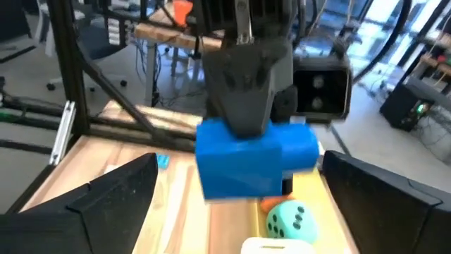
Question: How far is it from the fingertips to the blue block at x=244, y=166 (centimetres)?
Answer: 1.2cm.

